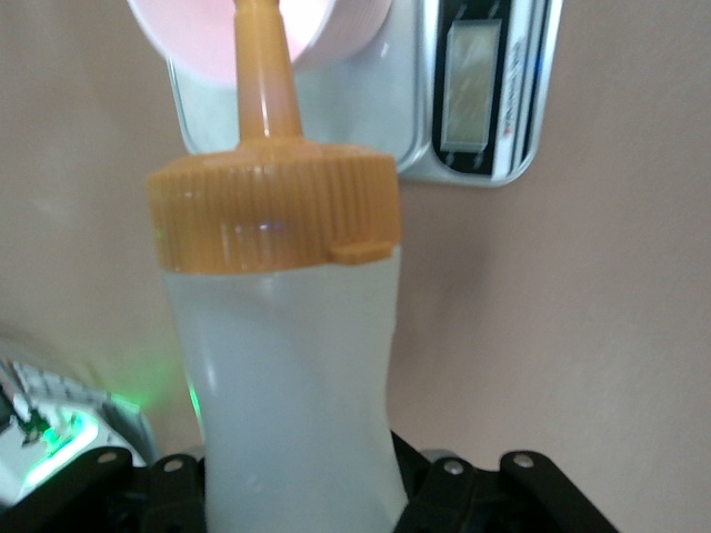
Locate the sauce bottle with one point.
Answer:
[284, 376]

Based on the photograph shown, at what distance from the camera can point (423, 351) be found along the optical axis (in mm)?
308

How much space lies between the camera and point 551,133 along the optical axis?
0.718 ft

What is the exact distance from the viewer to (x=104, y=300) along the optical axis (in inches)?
16.66

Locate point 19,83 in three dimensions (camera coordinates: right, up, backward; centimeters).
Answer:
(-26.7, 14.6, -33.7)

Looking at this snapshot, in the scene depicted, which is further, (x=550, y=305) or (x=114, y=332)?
(x=114, y=332)

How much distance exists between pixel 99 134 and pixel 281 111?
12.26 inches

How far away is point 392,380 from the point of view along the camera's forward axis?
33.0 centimetres

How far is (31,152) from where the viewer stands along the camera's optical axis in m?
0.367

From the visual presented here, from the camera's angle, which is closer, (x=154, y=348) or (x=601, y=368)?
(x=601, y=368)

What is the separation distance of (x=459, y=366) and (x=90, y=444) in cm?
45.2

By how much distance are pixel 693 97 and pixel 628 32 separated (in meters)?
0.042

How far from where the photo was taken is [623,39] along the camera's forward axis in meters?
0.192

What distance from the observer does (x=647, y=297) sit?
237mm

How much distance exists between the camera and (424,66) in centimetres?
20.1

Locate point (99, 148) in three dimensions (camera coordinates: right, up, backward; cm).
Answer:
(-20.4, 9.5, -33.7)

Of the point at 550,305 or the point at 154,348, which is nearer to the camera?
the point at 550,305

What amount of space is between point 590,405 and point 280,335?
26.9 centimetres
